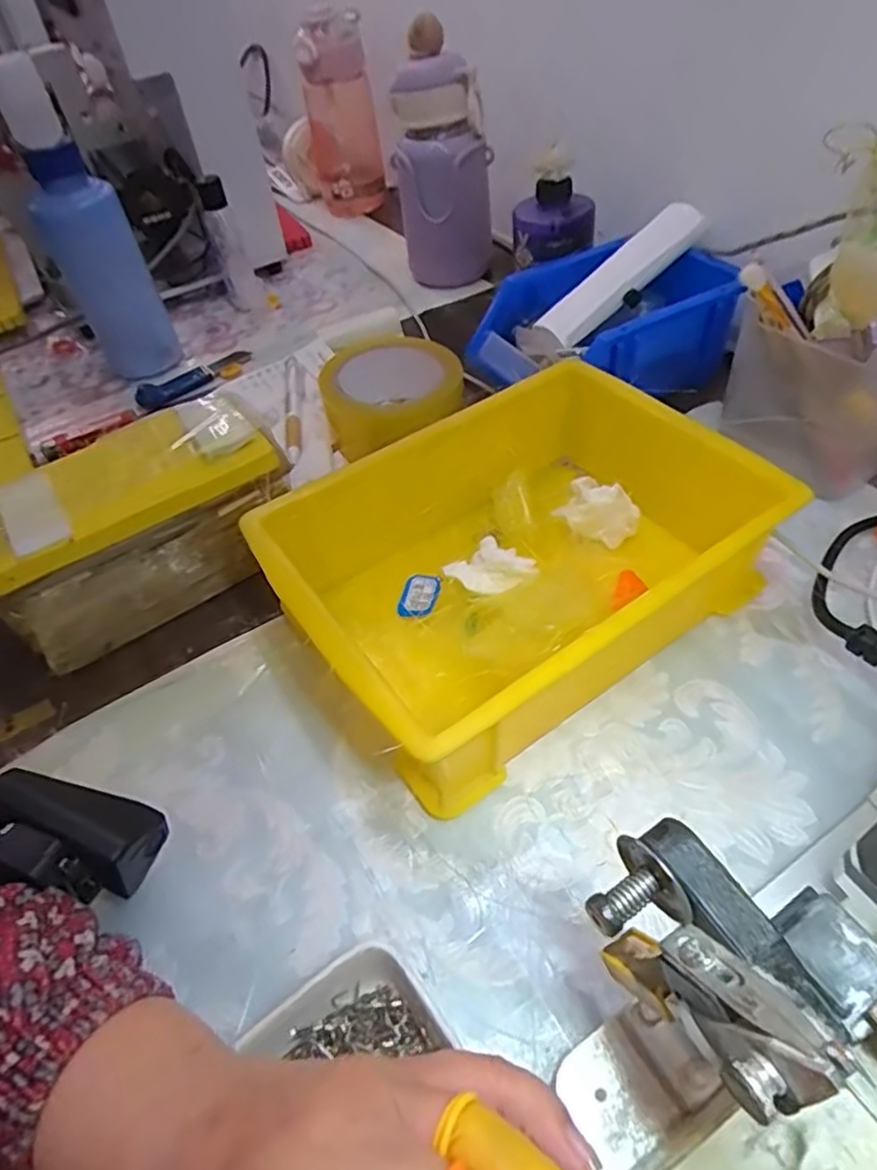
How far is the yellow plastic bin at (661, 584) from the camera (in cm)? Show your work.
Endpoints: (398, 775), (805, 486)
Physical size ≈ 27.1 cm
Size in pixels = √((805 - 398)² + (775 - 486)²) = 499 px
Focal length ≈ 660 px
Distance from the camera = focal length × physical size / size in pixels = 660 × 27.1 / 499 = 35.8 cm
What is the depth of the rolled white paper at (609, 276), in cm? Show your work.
Endpoints: (554, 336), (697, 210)
Physical size ≈ 14.4 cm
Size in pixels = √((697 - 554)² + (336 - 210)²) = 191 px
Distance from the camera = focal length × physical size / size in pixels = 660 × 14.4 / 191 = 49.8 cm
